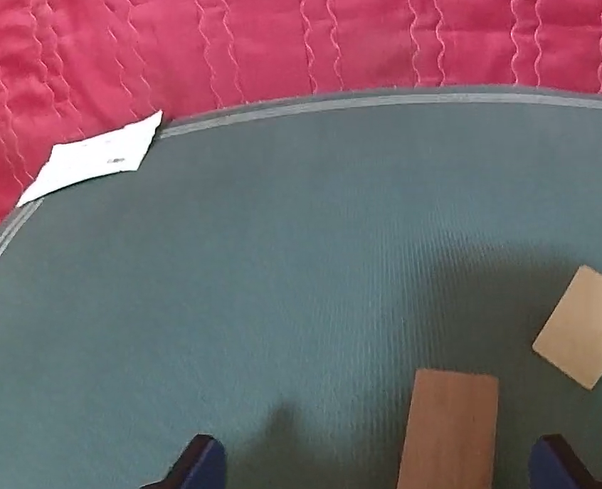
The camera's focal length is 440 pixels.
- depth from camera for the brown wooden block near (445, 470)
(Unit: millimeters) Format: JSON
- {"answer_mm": 107}
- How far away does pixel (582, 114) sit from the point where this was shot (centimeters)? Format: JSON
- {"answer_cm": 32.8}
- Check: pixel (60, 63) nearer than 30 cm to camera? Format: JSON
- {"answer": false}
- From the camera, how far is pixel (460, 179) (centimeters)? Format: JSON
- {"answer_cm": 25.7}
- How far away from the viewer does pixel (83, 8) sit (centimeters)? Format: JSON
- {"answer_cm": 38.6}
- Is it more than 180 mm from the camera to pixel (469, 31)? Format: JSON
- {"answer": true}
